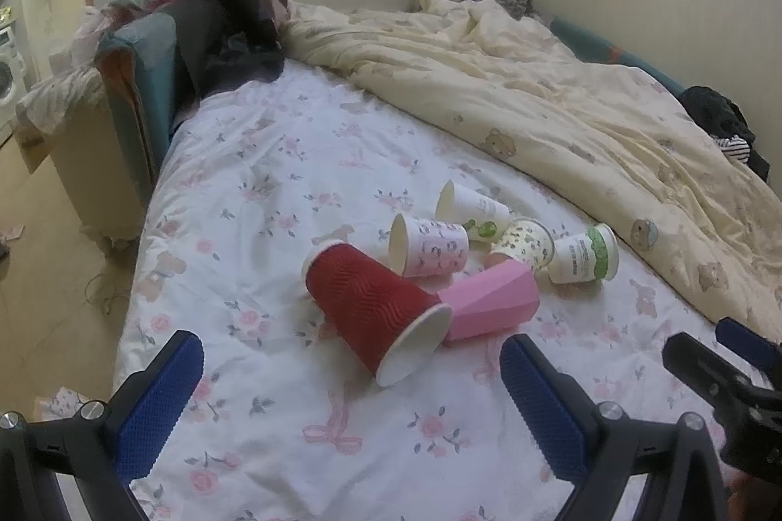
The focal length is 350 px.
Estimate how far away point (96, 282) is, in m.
0.857
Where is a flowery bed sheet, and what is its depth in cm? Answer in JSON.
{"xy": [302, 482], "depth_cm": 21.3}
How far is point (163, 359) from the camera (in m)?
0.087
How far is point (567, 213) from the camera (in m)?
0.467
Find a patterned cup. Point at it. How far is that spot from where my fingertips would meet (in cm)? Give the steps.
Where the fingertips would meet: at (349, 326), depth ≈ 13.1 cm
Patterned cup: at (422, 246), depth ≈ 33.7 cm
Forward = object depth - fingertip depth = 33.7 - 13.1 = 20.6 cm
Right of the fingertips ≈ 7.1 cm
Down from the fingertips ≈ -2.4 cm
Distance = sqrt(forward^2 + right^2 + down^2) = sqrt(20.6^2 + 7.1^2 + (-2.4)^2) = 21.9 cm
